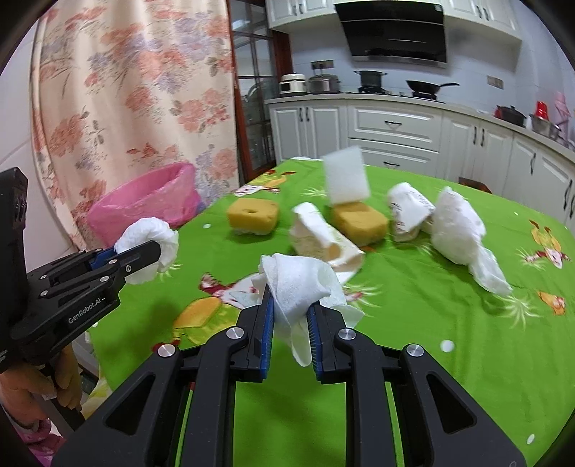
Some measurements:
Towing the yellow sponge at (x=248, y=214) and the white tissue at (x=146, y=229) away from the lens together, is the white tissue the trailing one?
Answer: Yes
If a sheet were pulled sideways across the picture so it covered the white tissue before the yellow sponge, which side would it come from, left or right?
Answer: Left
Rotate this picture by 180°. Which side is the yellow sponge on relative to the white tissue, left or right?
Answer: Left
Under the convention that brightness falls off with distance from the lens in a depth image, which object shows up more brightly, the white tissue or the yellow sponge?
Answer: The white tissue
